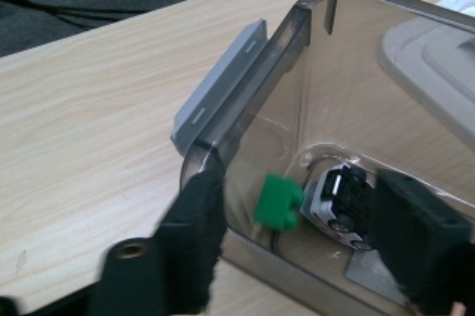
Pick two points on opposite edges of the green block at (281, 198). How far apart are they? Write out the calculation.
Real size ≈ 3.4 cm
Opposite edges: (272, 229), (288, 178)
Size in pixels = √((288 - 272)² + (229 - 178)²) = 53 px
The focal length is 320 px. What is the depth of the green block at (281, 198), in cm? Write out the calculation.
Depth = focal length · real size / size in pixels = 320 · 3.4 / 53 = 20.5 cm
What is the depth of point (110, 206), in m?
0.26
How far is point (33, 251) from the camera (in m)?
0.24
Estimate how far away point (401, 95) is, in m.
0.31
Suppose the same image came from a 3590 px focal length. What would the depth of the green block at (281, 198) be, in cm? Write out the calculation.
Depth = focal length · real size / size in pixels = 3590 · 3.4 / 53 = 230.3 cm
